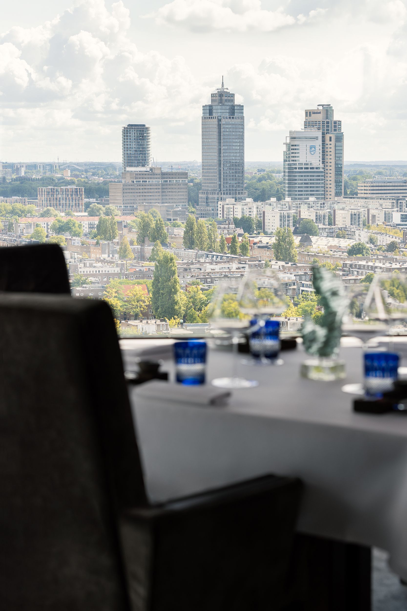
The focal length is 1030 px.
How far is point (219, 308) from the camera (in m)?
2.176
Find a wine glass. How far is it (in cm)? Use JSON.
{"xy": [232, 325], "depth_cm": 216.8}
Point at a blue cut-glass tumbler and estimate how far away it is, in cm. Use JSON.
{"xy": [380, 372], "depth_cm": 214.3}
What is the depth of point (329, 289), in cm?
218.7
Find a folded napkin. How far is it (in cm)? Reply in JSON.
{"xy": [182, 393], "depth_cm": 214.3}
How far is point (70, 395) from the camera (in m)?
2.071
